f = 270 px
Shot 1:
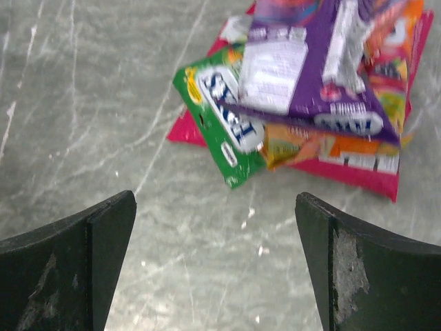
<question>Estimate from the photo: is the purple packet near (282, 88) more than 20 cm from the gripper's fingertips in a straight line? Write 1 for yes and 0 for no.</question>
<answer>0</answer>
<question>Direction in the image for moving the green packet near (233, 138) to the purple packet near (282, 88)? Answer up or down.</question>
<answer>up</answer>
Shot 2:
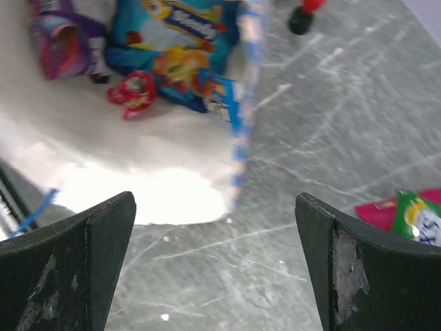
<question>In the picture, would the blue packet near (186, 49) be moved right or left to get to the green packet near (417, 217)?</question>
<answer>right</answer>
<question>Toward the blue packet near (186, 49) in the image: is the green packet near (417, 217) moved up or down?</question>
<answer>up</answer>
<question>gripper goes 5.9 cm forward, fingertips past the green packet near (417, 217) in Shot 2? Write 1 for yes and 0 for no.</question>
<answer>0</answer>
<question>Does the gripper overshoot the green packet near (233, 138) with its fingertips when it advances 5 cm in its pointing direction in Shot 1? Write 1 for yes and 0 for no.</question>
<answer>0</answer>
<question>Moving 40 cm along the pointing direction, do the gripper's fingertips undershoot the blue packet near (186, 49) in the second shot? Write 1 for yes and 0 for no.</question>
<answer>0</answer>
